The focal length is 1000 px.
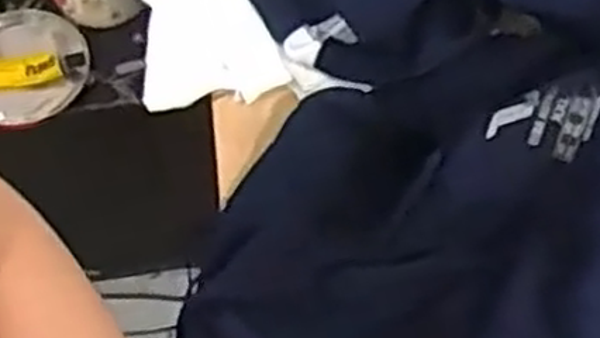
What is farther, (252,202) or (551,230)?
(252,202)

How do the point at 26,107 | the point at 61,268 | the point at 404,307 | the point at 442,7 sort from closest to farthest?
the point at 61,268
the point at 404,307
the point at 442,7
the point at 26,107

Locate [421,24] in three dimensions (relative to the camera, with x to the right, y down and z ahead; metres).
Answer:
(0.070, -0.083, 0.580)

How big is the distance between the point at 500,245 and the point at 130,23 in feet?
2.27

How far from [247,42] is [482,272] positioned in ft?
0.76

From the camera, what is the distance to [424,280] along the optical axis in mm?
486

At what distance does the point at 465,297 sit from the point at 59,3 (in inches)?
28.14

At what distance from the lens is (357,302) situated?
487 mm

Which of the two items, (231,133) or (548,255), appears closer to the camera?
(548,255)

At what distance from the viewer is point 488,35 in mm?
582

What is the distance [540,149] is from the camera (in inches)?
19.29

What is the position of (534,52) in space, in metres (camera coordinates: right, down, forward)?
(0.135, -0.067, 0.587)

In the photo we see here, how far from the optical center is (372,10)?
0.58m

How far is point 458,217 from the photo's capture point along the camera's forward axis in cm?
48.9

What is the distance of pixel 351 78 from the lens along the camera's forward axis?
0.60 metres

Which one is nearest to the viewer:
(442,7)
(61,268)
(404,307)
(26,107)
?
(61,268)

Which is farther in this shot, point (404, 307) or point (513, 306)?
point (404, 307)

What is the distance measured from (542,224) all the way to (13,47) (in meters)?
0.78

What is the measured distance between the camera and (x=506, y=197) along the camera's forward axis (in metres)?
0.49

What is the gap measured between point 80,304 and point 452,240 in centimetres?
17.9

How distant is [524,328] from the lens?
1.397 ft

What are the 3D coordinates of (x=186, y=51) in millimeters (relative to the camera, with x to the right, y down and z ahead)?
(-74, -76, 646)

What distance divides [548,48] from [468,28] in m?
0.05
